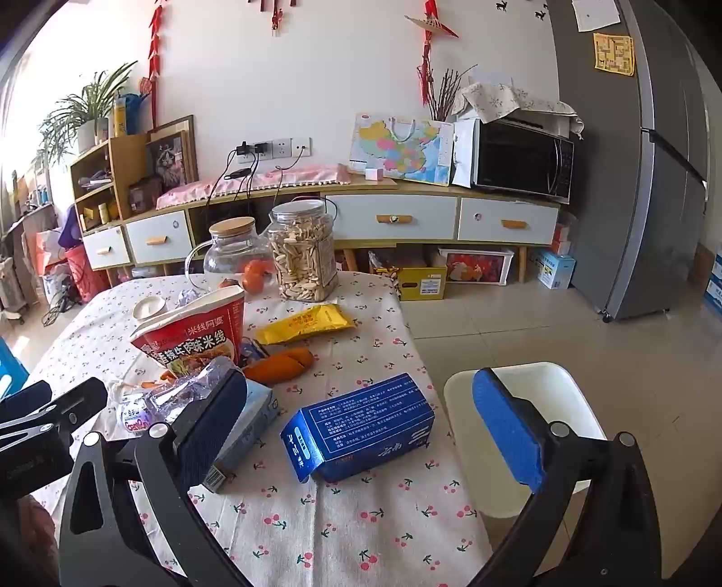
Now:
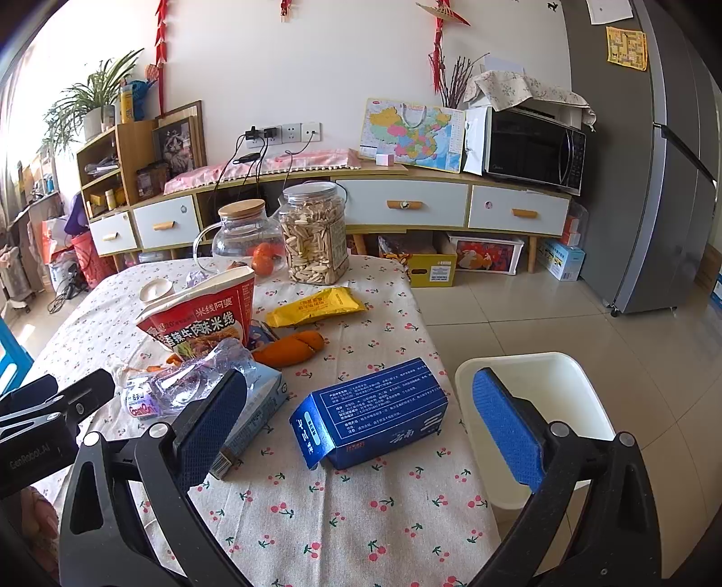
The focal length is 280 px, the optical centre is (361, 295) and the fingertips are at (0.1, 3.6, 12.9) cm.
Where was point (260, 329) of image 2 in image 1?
[251, 346]
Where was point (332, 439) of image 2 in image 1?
[322, 453]
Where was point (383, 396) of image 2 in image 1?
[370, 411]
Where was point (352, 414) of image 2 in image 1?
[340, 429]
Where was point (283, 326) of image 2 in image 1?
[274, 343]
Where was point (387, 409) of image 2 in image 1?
[375, 424]
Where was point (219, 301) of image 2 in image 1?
[211, 320]
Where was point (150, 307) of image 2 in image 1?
[144, 325]
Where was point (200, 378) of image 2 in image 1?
[193, 394]
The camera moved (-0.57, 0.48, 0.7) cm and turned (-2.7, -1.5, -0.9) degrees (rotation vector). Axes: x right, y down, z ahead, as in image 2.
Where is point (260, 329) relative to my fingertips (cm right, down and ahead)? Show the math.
Same point in image 1: (251, 346)
Lens distortion: small
Without the rotation = (251, 346) rotated by (2.7, 1.5, 0.9) degrees = (259, 330)
Shift in x = 259 - 260 = -1 px, too small to triangulate
Depth by eye: about 32.6 cm
Right of the camera: about -12.4 cm
Down from the camera: about 4.2 cm
Offset = (right, down, depth) - fingertips = (-12.4, 4.2, 32.6) - (0.1, 3.6, 12.9) = (-12.5, 0.6, 19.7) cm
If I closed now, would that point be between the fingertips? no
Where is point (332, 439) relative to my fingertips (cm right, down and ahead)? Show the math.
Same point in image 1: (322, 453)
Lens distortion: too large to triangulate
Depth by eye: about 18.2 cm
Right of the camera: about -2.1 cm
Down from the camera: about 10.5 cm
Offset = (right, down, depth) - fingertips = (-2.1, 10.5, 18.2) - (0.1, 3.6, 12.9) = (-2.2, 6.9, 5.3) cm
If I closed now, would that point be between the fingertips? no
